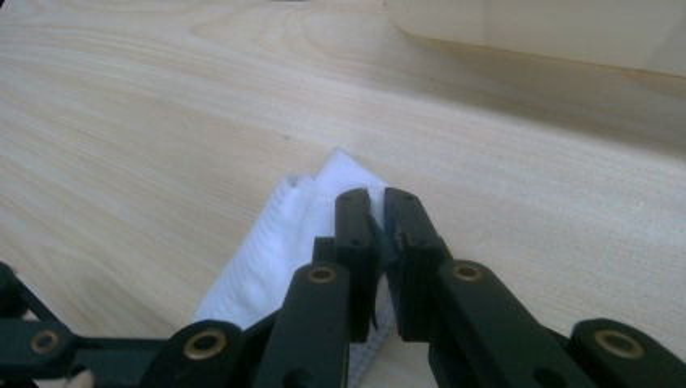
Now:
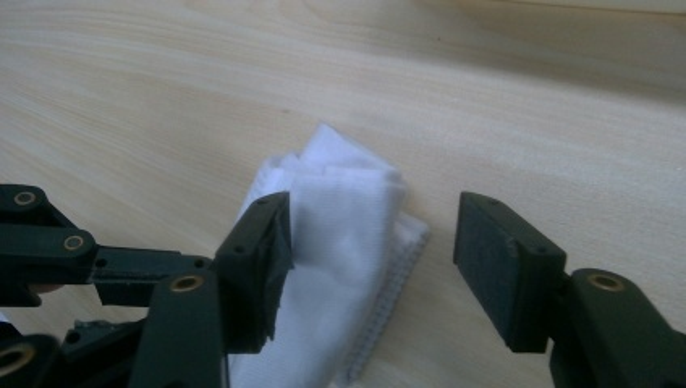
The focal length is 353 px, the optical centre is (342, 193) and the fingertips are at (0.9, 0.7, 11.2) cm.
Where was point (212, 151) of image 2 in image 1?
[214, 172]
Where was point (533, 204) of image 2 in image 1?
[515, 232]
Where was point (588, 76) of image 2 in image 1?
[563, 119]
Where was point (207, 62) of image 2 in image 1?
[211, 87]
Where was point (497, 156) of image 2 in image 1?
[483, 186]
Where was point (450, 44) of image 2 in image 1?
[441, 83]
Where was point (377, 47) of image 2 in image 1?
[375, 82]
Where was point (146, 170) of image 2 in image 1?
[146, 188]
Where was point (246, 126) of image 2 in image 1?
[248, 150]
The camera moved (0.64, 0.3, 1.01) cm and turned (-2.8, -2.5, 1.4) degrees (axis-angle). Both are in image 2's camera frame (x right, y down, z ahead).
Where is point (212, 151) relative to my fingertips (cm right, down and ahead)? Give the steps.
In image 1: (214, 172)
Lens distortion: small
Without the rotation = (214, 172) rotated by (2.8, 2.5, -1.4) degrees = (230, 158)
Disparity in x = 230 - 212 = 18 px
Pixels from centre = 230 - 342 = -112 px
Depth = (focal length · move right - pixels from centre · move ahead) / disparity = (353 · 0.64 - (-112) · 1.01) / 18 = (225.92 - (-113.12)) / 18 = 339.04 / 18 = 18.8 cm
Right of the camera = (x - centre x) · depth / focal length = (212 - 342) · 18.8 / 353 = -6.9 cm
Down from the camera = (y - centre y) · depth / focal length = (151 - 193) · 18.8 / 353 = -2.2 cm
Offset = (right, down, depth) - fingertips = (-6.9, -2.2, 18.8) - (0.9, 0.7, 11.2) = (-7.8, -2.9, 7.6) cm
Between the fingers? no
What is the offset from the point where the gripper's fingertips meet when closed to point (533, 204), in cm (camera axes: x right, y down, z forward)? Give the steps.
In image 1: (515, 232)
Lens distortion: small
Without the rotation = (515, 232) rotated by (2.8, 2.5, -1.4) degrees = (535, 211)
Disparity in y = 211 - 204 = 7 px, too small to triangulate
Depth by eye ≈ 12.5 cm
Right of the camera = (x - centre x) · depth / focal length = (533 - 342) · 12.5 / 353 = 6.8 cm
Down from the camera = (y - centre y) · depth / focal length = (204 - 193) · 12.5 / 353 = 0.4 cm
Offset = (right, down, depth) - fingertips = (6.8, 0.4, 12.5) - (0.9, 0.7, 11.2) = (5.9, -0.3, 1.3) cm
Between the fingers? no
